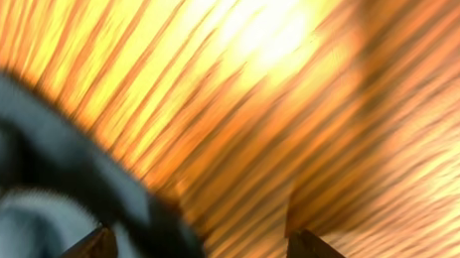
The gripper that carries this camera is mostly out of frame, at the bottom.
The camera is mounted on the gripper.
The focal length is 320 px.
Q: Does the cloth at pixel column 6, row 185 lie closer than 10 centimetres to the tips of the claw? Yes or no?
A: yes
